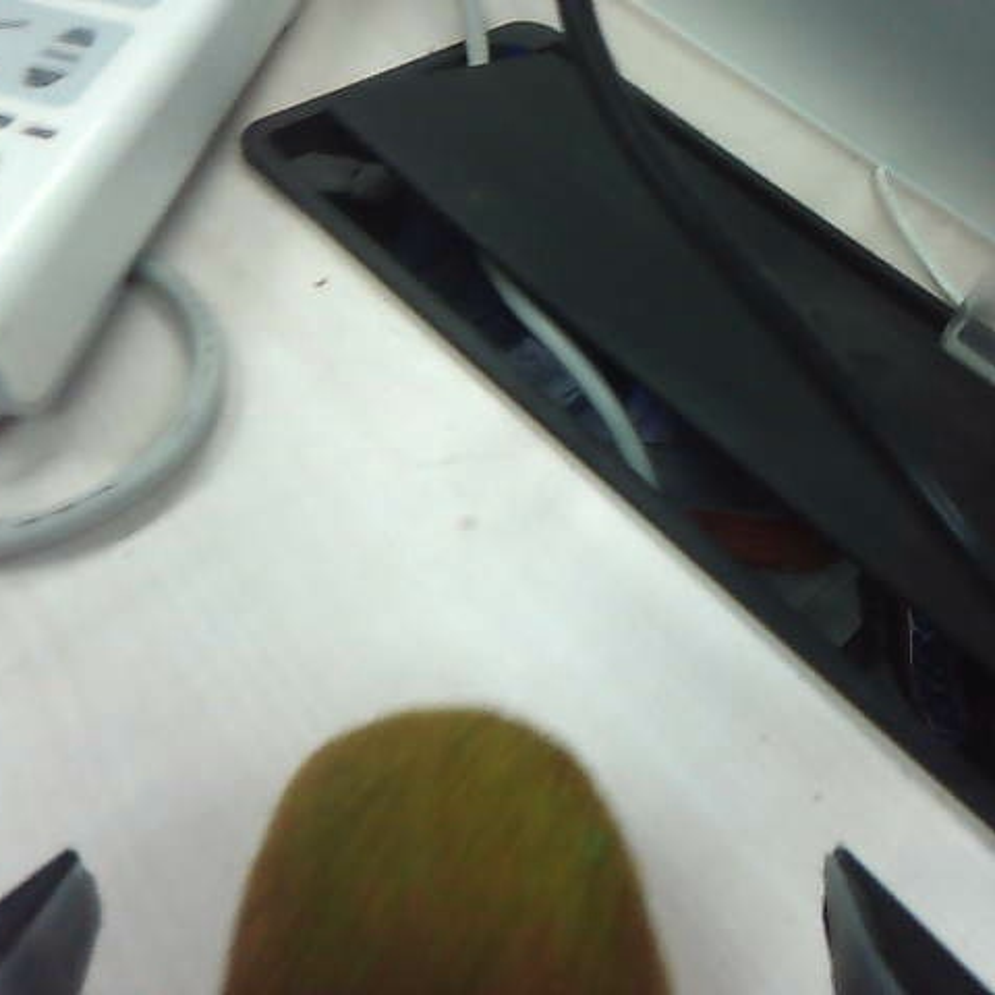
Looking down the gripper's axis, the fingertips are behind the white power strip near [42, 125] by 132 millimetres.
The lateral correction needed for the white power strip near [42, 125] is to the left.
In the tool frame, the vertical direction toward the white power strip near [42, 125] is up.
